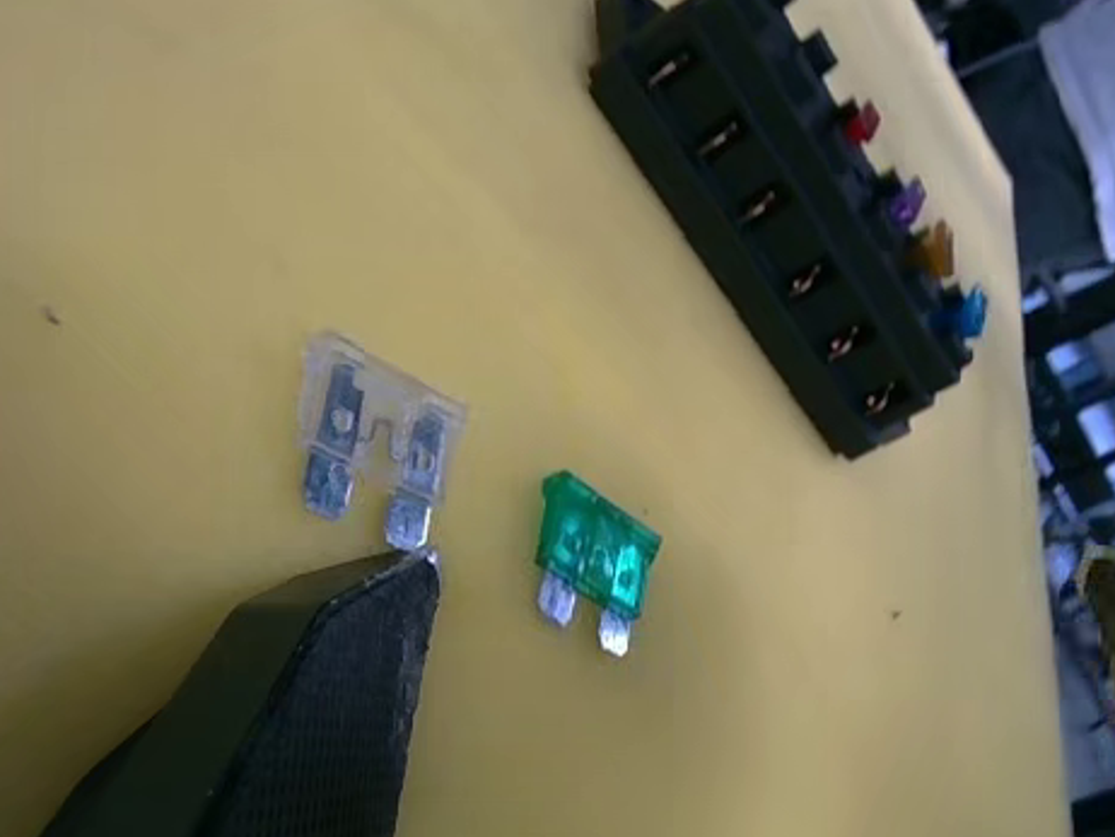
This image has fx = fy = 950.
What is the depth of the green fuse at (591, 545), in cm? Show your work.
True span ≈ 1.8 cm
Endpoints: (569, 626), (605, 498)
Span in the image = sqrt((605 - 569)^2 + (626 - 498)^2) = 133 px
Distance = focal length * true span / span in the image = 950 * 1.8 / 133 = 12.9 cm
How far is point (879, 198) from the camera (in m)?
0.186
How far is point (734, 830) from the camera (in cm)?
12.8
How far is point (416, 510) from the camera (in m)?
0.102
